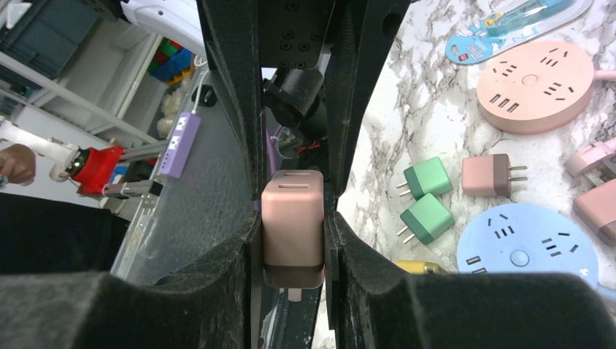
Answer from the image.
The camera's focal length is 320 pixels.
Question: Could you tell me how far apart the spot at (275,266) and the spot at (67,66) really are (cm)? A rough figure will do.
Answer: It's about 257 centimeters.

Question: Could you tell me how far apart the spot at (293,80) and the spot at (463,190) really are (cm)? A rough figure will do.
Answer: It's about 25 centimeters.

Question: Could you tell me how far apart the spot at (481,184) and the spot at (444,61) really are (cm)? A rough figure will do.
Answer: It's about 22 centimeters.

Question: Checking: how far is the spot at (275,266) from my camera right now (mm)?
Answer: The camera is 134 millimeters from the spot at (275,266).

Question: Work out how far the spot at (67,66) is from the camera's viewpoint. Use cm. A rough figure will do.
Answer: Approximately 205 centimeters.

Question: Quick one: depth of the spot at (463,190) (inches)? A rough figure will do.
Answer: Approximately 14 inches.

